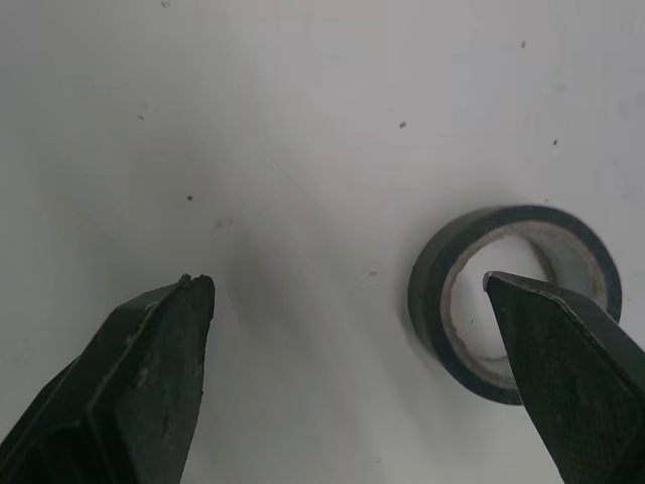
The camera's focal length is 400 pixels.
Q1. The black tape roll at [431, 308] vs the surface at [148, 386]: is the first one nearer the camera?
A1. no

Q2. Estimate depth: the surface at [210, 38]. Report lengths in millimetres.
A2. ~104 mm

Q3. I want to know how far the surface at [157, 414] is from the camera. Report lengths in millimetres.
A3. ~64 mm

Q4. i need the depth for the surface at [565, 427]
Report lengths in millimetres.
A4. ~69 mm

Q5. Is distance camera to the surface at [274, 398] smaller than 45 mm?
A5. no

Q6. what is distance of the surface at [116, 68] to the camera
Report lengths in millimetres.
A6. ~103 mm

Q7. Please estimate how far the surface at [274, 398] lies from the black tape roll at [431, 308]. Report lengths in millimetres.
A7. ~50 mm

Q8. the surface at [239, 78] further than 50 mm from cam
A8. yes

